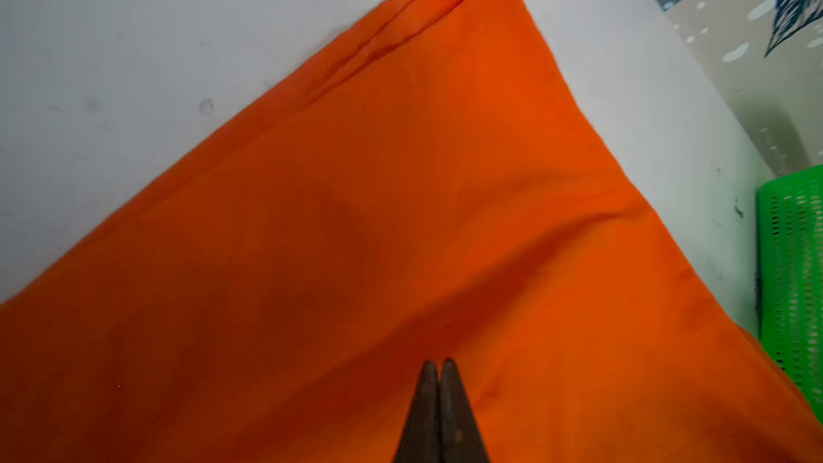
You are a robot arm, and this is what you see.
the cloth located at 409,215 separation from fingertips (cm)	7
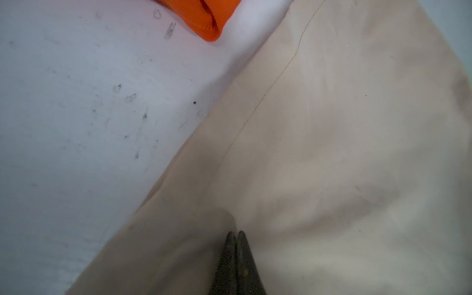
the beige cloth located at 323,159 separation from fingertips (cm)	7
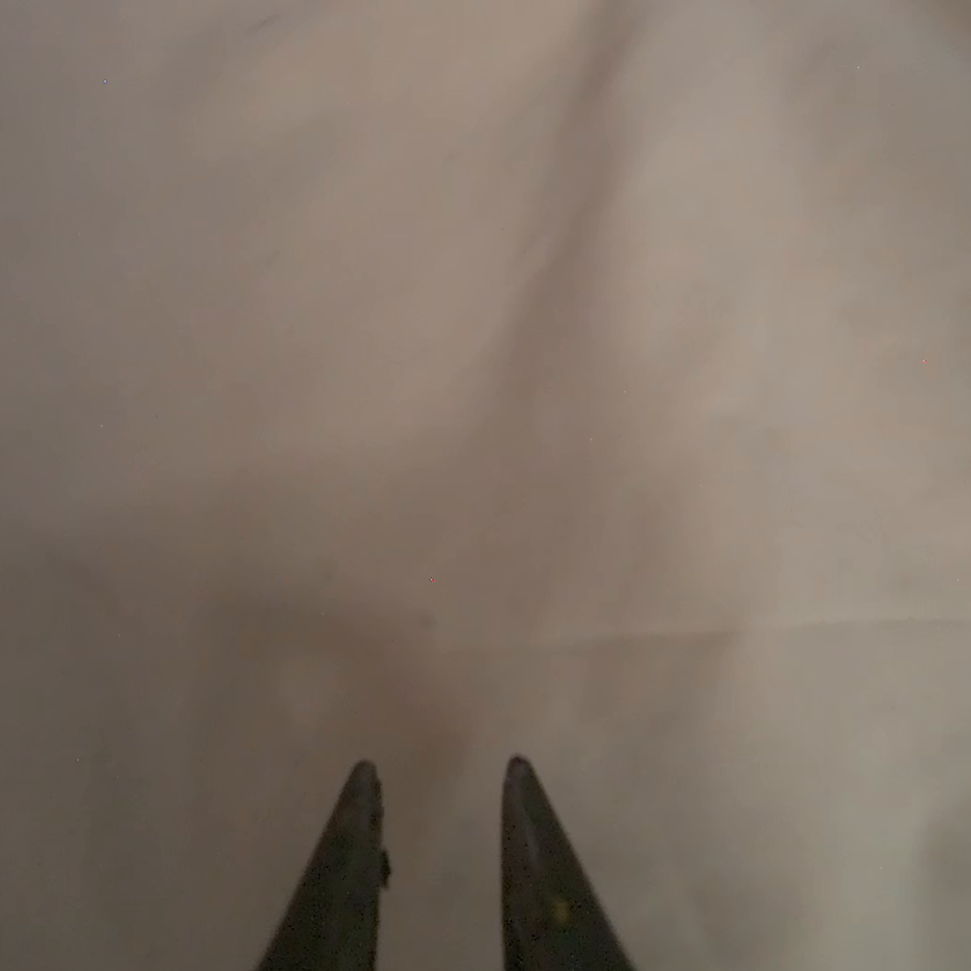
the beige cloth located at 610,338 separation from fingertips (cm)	9
